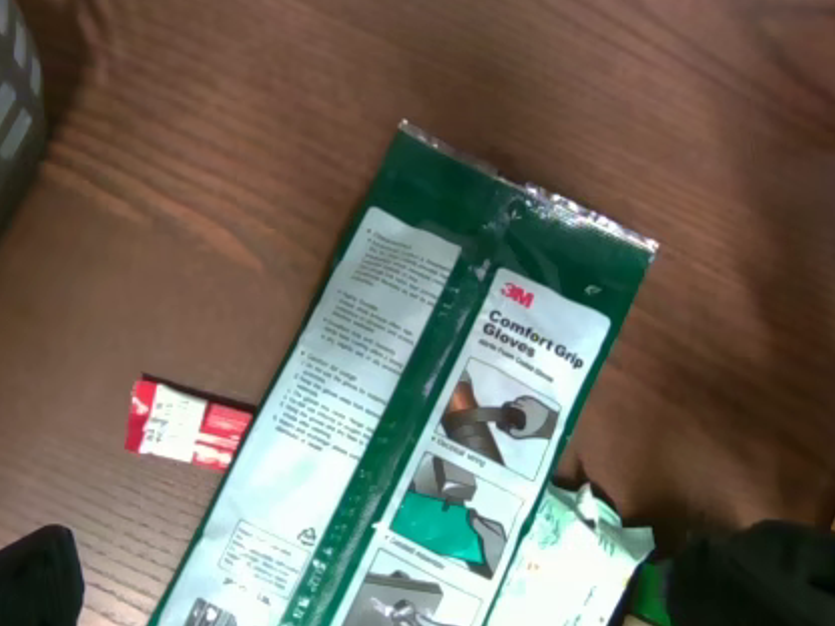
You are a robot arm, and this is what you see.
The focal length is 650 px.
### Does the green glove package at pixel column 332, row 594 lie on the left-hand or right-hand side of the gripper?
left

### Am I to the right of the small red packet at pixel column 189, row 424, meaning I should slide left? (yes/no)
yes

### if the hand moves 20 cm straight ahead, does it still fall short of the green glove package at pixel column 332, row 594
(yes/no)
no

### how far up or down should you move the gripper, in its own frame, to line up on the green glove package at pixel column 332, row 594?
0.154 m down.

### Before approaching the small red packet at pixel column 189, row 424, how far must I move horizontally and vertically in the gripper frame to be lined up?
0.084 m left, 0.099 m down.

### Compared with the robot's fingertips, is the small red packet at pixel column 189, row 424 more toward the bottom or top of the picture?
Top.

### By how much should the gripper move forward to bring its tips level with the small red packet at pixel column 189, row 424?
0.183 m.

